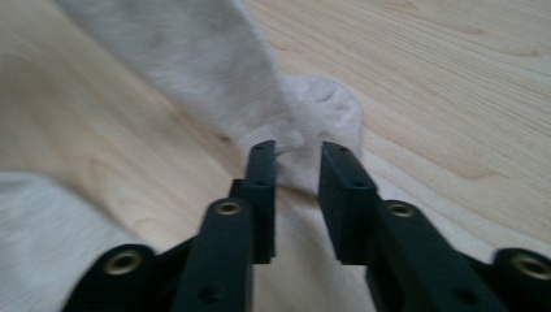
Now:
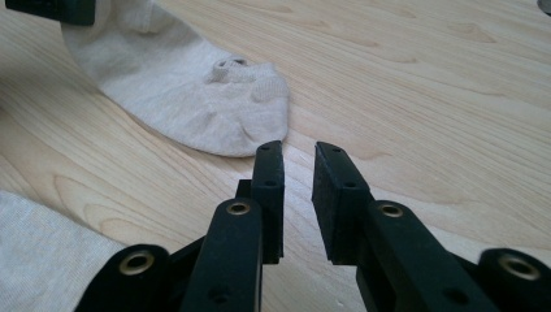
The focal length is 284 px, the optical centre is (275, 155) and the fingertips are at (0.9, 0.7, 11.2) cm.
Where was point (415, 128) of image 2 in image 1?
[539, 142]
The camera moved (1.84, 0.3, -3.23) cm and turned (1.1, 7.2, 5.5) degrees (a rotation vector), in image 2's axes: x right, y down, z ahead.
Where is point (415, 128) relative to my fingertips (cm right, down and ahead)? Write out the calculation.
In image 1: (539, 142)
Lens distortion: small
With the camera's turn undone = (539, 142) rotated by (-1.1, -7.2, -5.5) degrees = (477, 127)
Shift in x = 477 - 415 = 62 px
Pixels from centre = 477 - 275 = 202 px
Depth = (focal length × move right - pixels from centre × move ahead) / shift = (284 × 1.84 - 202 × (-3.23)) / 62 = (522.56 - (-652.46)) / 62 = 1175.02 / 62 = 19.0 cm
Right of the camera ≈ 9.5 cm
Down from the camera ≈ -1.9 cm
Offset = (right, down, depth) - fingertips = (9.5, -1.9, 19.0) - (0.9, 0.7, 11.2) = (8.6, -2.6, 7.8) cm
Between the fingers? no
